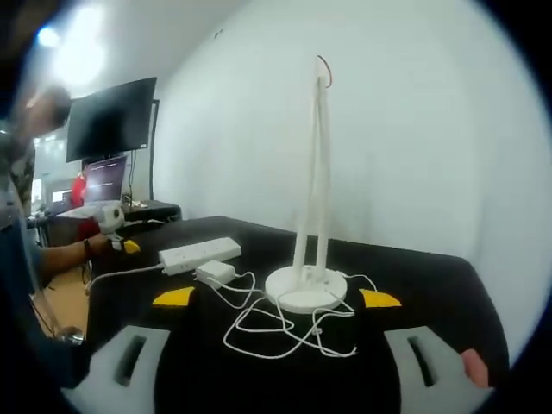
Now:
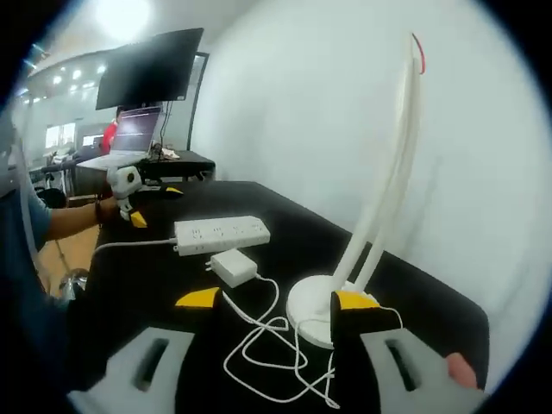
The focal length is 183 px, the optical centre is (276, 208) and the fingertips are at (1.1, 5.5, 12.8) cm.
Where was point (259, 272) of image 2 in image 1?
[237, 272]
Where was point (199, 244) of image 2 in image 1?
[184, 263]
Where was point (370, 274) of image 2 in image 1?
[325, 255]
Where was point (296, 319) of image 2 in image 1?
[274, 296]
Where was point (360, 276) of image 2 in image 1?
[318, 259]
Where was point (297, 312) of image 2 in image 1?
[274, 291]
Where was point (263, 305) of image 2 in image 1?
[245, 294]
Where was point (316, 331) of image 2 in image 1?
[294, 301]
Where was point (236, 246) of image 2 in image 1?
[215, 259]
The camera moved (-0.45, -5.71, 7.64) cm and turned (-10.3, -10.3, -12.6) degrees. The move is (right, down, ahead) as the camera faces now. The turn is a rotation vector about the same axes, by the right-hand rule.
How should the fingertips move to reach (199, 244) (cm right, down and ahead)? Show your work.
In image 1: (184, 263)
Lens distortion: large, but it has little effect on this depth
Corrected for the turn = (184, 263) rotated by (10.3, 10.3, 12.6) degrees = (219, 211)
Parallax in y = 211 - 244 = -33 px
Pixels from centre = 211 - 208 = 3 px
Depth = (focal length × move down - pixels from centre × move ahead) / parallax = (183 × (-5.71) - 3 × 7.64) / (-33) = (-1044.93 - 22.92) / (-33) = -1067.85 / (-33) = 32.4 cm
Right of the camera ≈ -14.7 cm
Down from the camera ≈ 7.0 cm
From the fingertips = (right, down, depth) - fingertips = (-14.7, 7.0, 32.4) - (1.1, 5.5, 12.8) = (-15.8, 1.5, 19.6) cm
Between the fingers? no
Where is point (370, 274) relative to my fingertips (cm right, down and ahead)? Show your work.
In image 1: (325, 255)
Lens distortion: too large to triangulate
Depth ≈ 22.5 cm
Right of the camera ≈ 13.5 cm
Down from the camera ≈ 9.6 cm
From the fingertips = (right, down, depth) - fingertips = (13.5, 9.6, 22.5) - (1.1, 5.5, 12.8) = (12.4, 4.1, 9.7) cm
Between the fingers? no
